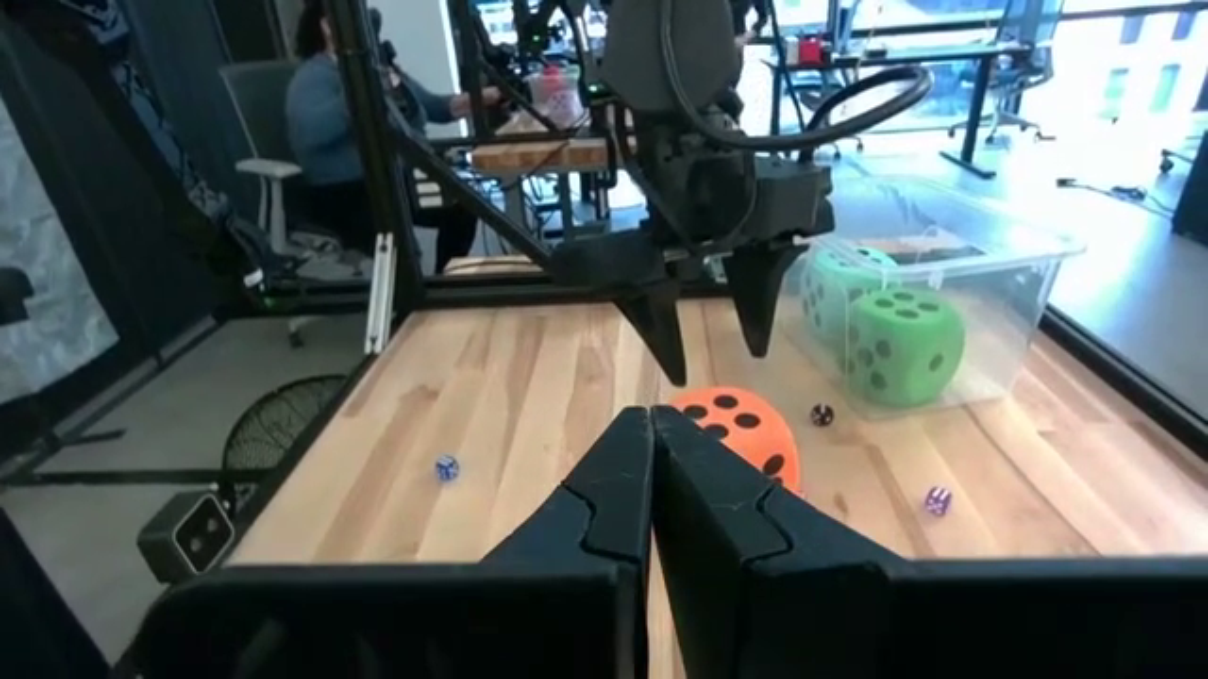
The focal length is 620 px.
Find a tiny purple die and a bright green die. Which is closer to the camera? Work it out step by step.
Tiny purple die: at (937, 502), depth: about 42.9 cm
Bright green die: at (908, 327), depth: about 48.4 cm
Compare the depths: 42.9 < 48.4
Closer: tiny purple die
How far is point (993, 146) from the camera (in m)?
4.031
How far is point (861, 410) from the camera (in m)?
0.540
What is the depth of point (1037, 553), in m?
0.393
